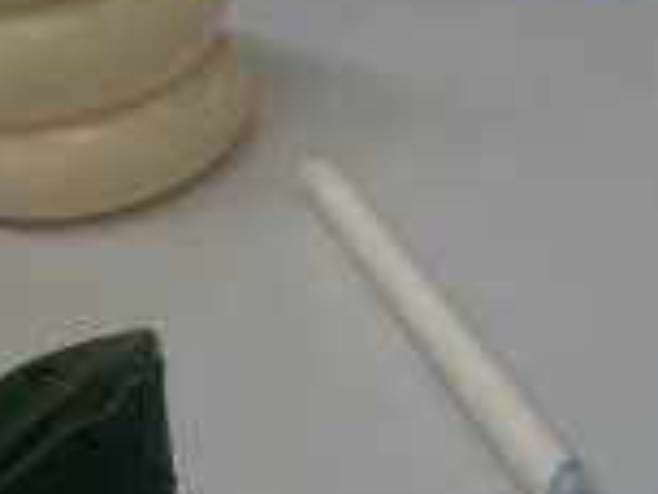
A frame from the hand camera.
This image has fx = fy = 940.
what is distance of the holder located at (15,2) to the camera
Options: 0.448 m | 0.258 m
0.258 m
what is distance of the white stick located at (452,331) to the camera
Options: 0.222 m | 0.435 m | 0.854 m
0.222 m
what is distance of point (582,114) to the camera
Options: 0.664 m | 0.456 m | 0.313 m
0.313 m
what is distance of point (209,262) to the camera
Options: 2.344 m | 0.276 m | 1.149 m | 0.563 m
0.276 m
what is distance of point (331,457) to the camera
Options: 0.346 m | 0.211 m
0.211 m
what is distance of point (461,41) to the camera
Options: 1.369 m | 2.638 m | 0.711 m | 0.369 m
0.369 m
